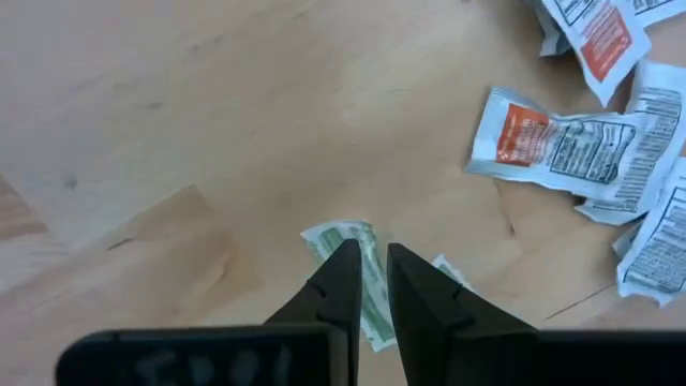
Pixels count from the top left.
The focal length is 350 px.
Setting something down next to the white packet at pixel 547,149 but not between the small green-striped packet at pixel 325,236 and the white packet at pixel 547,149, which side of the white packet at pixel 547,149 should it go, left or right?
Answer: right
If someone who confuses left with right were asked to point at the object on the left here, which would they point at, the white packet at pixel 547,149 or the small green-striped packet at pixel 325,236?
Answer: the white packet
